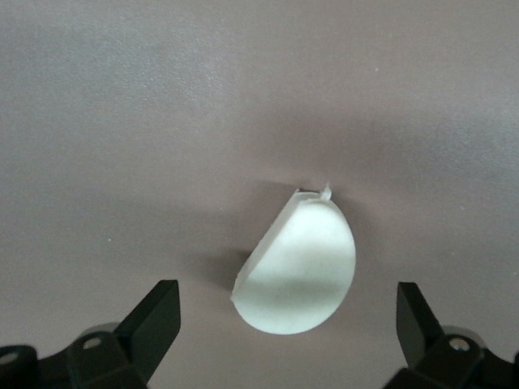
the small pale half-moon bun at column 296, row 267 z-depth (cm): 15.7
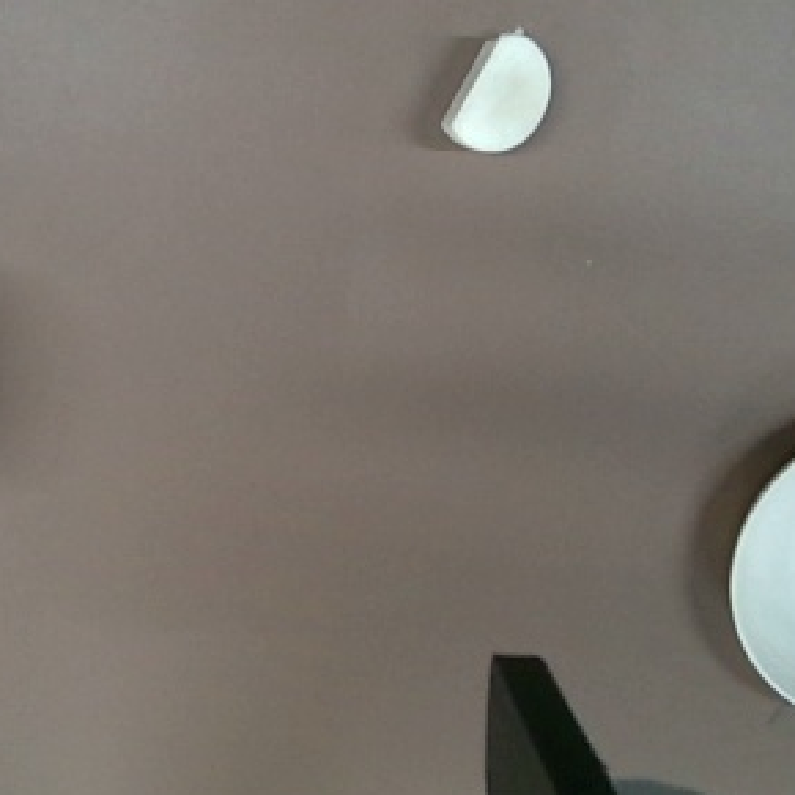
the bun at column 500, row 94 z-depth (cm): 55.2
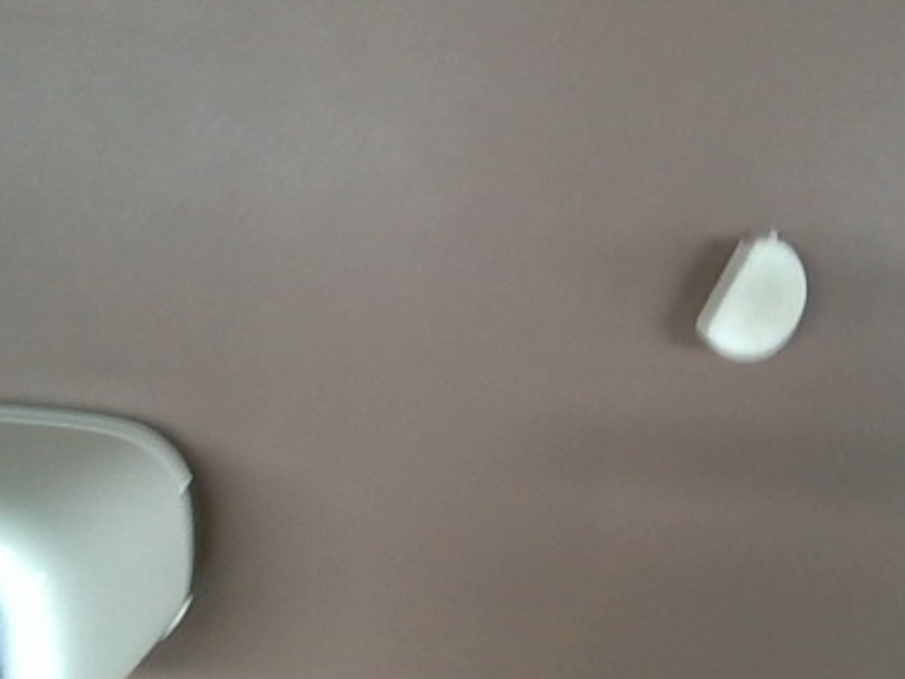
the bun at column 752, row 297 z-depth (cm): 47.9
